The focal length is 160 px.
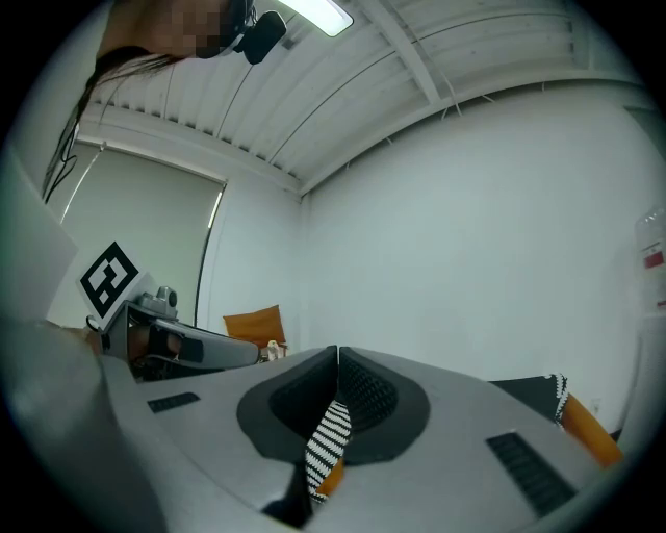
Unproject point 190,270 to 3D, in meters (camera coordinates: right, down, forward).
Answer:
(-1.437, 0.033, 1.257)

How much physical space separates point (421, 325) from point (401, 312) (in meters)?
0.170

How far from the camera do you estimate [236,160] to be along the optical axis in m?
1.582

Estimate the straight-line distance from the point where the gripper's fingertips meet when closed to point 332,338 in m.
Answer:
1.454

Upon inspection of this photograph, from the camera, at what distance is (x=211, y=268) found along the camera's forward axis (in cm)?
129.3

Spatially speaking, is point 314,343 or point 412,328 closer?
point 412,328

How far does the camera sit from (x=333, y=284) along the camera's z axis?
5.144 ft

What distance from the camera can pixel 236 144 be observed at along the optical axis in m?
1.545

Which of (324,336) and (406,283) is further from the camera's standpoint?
(324,336)

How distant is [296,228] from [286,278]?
28.72 inches

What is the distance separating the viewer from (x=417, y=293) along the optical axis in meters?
1.018

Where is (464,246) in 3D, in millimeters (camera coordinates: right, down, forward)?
(851, -136, 870)

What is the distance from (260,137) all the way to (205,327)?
2.196m

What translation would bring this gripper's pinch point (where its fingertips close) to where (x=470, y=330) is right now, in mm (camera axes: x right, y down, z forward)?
(815, 327, 629)

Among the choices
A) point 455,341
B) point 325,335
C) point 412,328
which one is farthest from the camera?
point 325,335

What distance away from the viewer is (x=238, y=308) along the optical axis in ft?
4.520

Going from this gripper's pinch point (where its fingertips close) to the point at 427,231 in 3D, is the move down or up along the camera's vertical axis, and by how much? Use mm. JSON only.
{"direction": "up", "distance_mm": 314}

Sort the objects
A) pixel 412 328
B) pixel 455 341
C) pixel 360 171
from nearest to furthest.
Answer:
pixel 455 341
pixel 412 328
pixel 360 171

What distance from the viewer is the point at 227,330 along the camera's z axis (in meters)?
1.205

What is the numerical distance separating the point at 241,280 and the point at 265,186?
131.2cm

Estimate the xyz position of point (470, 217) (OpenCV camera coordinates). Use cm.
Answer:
(93.0, -34.2, 86.5)

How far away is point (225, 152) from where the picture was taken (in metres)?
1.462

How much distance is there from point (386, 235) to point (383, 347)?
89.2cm

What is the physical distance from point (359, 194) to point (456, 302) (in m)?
1.373

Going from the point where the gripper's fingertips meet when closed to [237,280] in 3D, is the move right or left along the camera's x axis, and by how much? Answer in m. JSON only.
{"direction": "left", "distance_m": 0.968}

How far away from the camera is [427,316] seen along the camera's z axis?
933 mm
